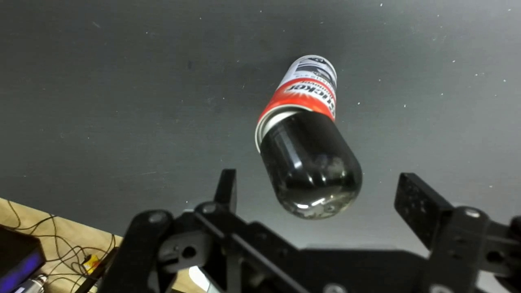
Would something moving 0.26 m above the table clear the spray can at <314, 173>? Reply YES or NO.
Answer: YES
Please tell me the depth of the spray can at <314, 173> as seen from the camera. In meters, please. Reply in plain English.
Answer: Its depth is about 0.156 m.
